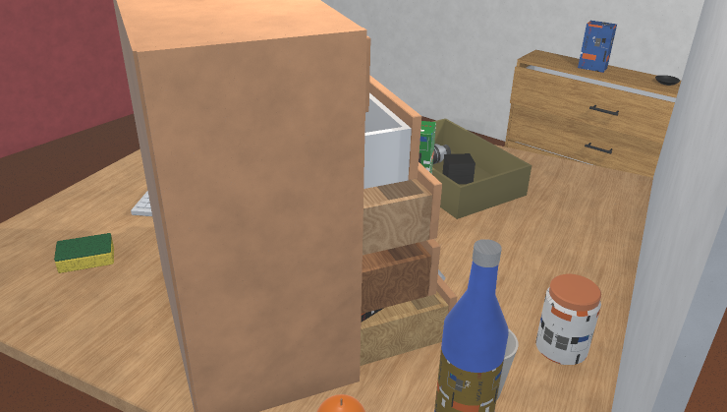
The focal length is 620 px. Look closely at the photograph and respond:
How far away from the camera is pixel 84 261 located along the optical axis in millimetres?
1113

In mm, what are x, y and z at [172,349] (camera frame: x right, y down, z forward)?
(-294, 221, 953)

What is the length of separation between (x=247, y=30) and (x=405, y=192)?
13.28 inches

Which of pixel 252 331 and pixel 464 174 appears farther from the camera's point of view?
pixel 464 174

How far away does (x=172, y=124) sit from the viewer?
610 mm

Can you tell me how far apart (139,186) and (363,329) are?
746mm

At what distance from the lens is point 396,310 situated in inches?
40.19

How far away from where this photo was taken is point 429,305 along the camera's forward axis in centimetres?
97.2

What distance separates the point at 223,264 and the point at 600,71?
205.4cm

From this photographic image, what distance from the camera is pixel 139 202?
51.26 inches

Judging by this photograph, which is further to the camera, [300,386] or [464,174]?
[464,174]

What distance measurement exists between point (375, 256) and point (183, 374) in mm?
337

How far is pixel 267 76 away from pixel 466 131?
0.940 metres

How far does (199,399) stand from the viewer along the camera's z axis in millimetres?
801

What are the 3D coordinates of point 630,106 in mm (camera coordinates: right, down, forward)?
(963, -358, 2235)

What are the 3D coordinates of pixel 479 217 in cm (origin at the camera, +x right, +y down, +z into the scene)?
(24.4, 2.5, 130.0)

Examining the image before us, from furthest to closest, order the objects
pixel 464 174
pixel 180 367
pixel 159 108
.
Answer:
pixel 464 174 > pixel 180 367 > pixel 159 108

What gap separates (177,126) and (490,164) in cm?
96.9

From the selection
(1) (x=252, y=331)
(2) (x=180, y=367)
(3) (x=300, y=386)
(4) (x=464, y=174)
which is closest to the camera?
(1) (x=252, y=331)

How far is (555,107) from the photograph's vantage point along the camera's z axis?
2.416 metres

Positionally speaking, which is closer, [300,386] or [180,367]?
[300,386]

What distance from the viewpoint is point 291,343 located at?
2.676 ft

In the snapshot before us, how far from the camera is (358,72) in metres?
0.662
